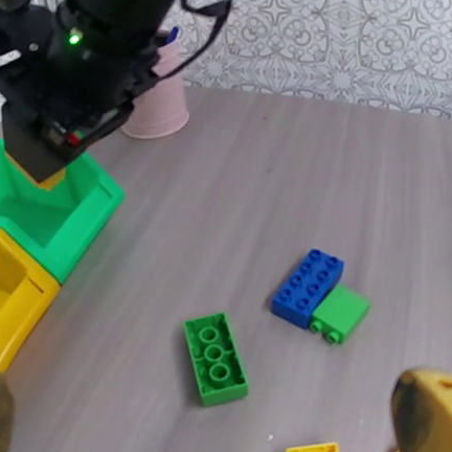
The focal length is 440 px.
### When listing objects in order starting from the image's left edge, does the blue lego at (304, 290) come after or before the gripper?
After

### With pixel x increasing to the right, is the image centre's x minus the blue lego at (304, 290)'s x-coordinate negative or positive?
Negative

